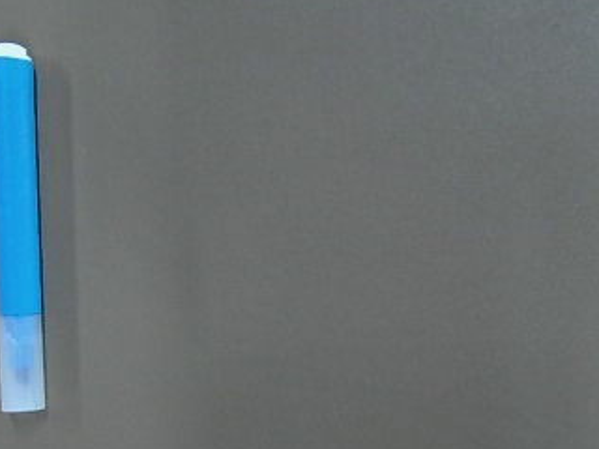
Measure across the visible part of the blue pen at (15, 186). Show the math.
Physical size ≈ 13.3 cm
Endpoints: (10, 43), (24, 409)
Size in the image = √((24 - 10)² + (409 - 43)²) = 366 px
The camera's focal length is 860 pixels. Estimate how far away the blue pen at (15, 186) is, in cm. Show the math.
Distance from the camera = focal length · physical size / size in the image = 860 · 13.3 / 366 = 31.3 cm
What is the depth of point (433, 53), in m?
0.295
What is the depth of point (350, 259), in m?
0.302
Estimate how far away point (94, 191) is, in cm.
31.9
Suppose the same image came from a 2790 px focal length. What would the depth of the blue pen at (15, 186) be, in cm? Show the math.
Distance from the camera = focal length · physical size / size in the image = 2790 · 13.3 / 366 = 101.4 cm
